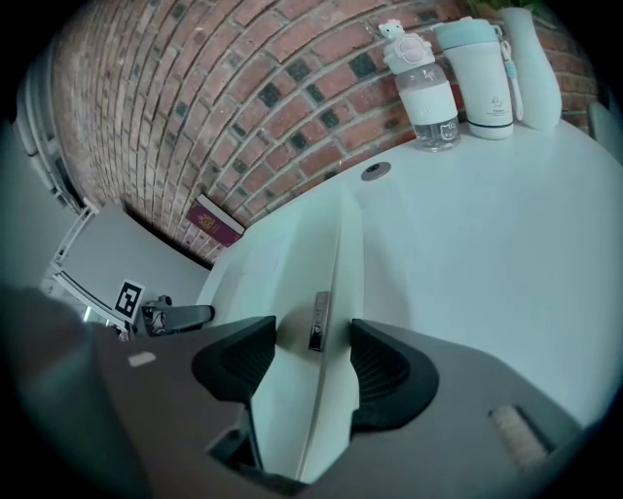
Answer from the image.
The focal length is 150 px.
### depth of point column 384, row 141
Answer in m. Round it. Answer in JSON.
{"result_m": 0.26}

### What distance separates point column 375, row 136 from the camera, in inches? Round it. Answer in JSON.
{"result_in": 10}

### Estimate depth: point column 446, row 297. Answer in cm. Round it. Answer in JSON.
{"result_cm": 9}

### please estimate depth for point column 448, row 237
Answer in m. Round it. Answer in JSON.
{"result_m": 0.11}

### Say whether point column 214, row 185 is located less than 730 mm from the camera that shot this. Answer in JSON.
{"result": true}

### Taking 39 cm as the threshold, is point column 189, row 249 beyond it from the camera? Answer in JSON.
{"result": true}

